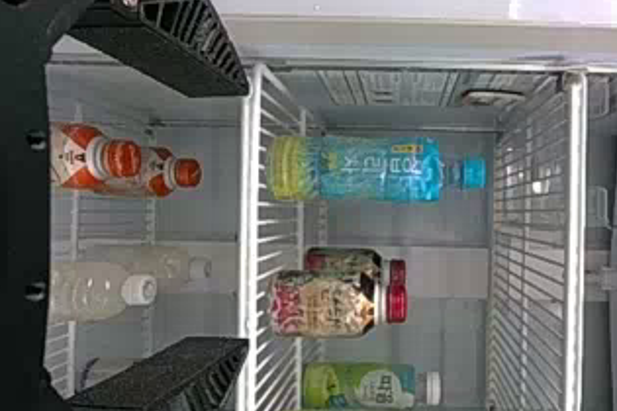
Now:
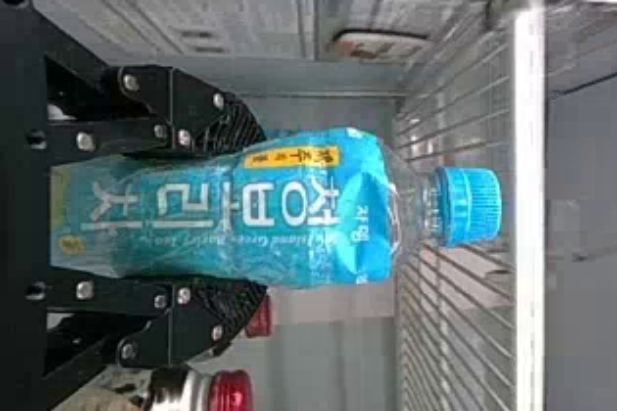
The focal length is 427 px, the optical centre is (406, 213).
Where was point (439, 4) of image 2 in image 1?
[531, 77]
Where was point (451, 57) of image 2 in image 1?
[537, 105]
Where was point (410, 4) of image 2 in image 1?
[513, 77]
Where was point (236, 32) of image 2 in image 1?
[404, 92]
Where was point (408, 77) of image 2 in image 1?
[507, 118]
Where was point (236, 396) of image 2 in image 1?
[402, 295]
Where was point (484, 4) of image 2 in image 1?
[557, 77]
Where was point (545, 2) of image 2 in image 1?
[594, 76]
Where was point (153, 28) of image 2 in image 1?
[361, 90]
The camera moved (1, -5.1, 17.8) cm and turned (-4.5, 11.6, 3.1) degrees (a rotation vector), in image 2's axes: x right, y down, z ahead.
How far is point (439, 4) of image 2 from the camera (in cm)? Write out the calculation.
In image 1: (531, 77)
Lens distortion: small
Corrected for the turn = (531, 77) rotated by (4.5, -11.6, -3.1) degrees = (435, 40)
Shift in y = 40 − 4 = 36 px
Pixels from centre = 40 − 213 = -173 px
Depth = (focal length × move down − pixels from centre × move ahead) / shift = (427 × (-5.1) − (-173) × 17.8) / 36 = (-2177.7 − (-3079.4)) / 36 = 901.7 / 36 = 25.0 cm
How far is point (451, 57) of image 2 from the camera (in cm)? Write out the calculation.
In image 1: (537, 105)
Lens distortion: small
Corrected for the turn = (537, 105) rotated by (4.5, -11.6, -3.1) degrees = (442, 69)
Shift in y = 69 − 57 = 12 px
Pixels from centre = 69 − 213 = -144 px
Depth = (focal length × move down − pixels from centre × move ahead) / shift = (427 × (-5.1) − (-144) × 17.8) / 12 = (-2177.7 − (-2563.2)) / 12 = 385.5 / 12 = 32.1 cm
